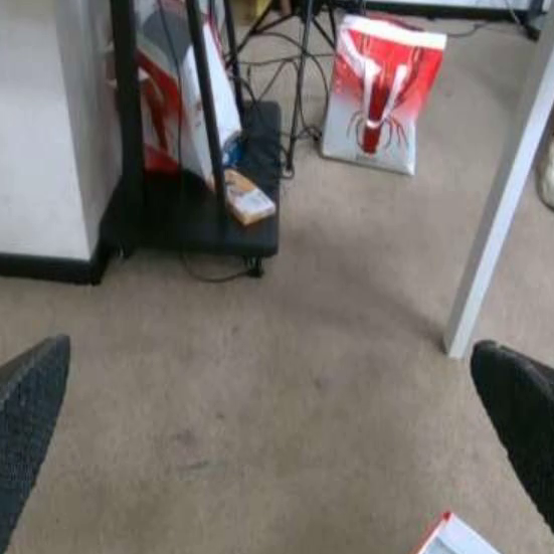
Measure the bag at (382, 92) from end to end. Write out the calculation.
True span ≈ 25.8 cm
Edge pixels: (332, 81), (424, 102)
Apparent span = √((424 − 332)² + (102 − 81)²) = 94 px
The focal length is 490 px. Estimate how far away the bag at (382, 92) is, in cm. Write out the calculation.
Distance from the camera = focal length × true span / apparent span = 490 × 25.8 / 94 = 134.5 cm
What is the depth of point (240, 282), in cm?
111.4
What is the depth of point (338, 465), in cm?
81.7
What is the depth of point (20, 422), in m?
0.089
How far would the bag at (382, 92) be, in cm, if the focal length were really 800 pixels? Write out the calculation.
Distance from the camera = focal length × true span / apparent span = 800 × 25.8 / 94 = 219.6 cm
